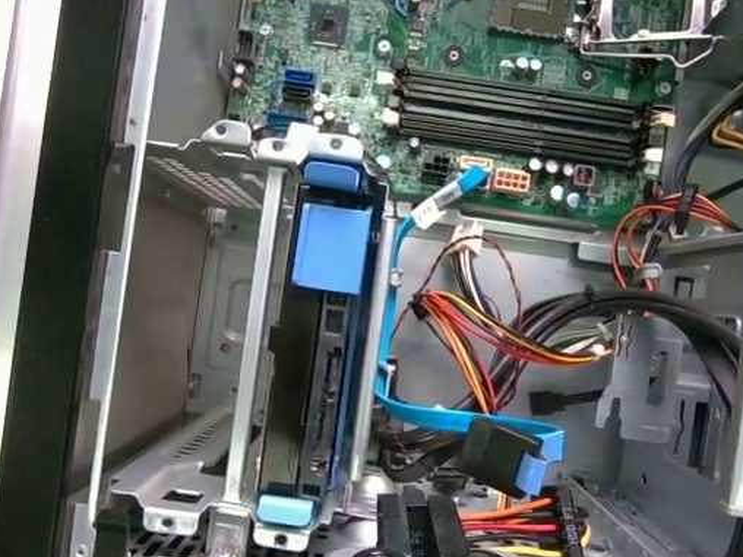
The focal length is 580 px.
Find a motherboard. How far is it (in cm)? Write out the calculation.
Position in the image: (430, 50)
Opposite edges: (228, 65), (673, 84)
Apparent size = √((673 - 228)² + (84 - 65)²) = 445 px
Real size ≈ 24.4 cm
Distance = focal length · real size / apparent size = 580 · 24.4 / 445 = 31.8 cm
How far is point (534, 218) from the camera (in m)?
0.324
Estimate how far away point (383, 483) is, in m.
0.265
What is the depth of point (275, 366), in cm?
18.4
